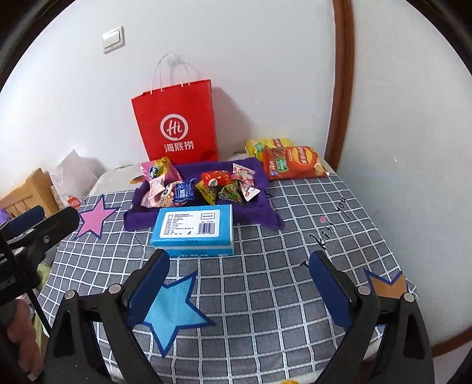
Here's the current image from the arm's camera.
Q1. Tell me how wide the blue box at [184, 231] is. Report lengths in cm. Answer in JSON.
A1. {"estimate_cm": 9.8}

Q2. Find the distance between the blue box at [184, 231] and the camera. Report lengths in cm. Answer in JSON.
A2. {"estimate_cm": 32.1}

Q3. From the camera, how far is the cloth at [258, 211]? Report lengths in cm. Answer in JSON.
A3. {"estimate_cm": 38.7}

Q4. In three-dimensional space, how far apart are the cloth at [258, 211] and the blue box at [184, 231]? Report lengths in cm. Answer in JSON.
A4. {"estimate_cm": 16.0}

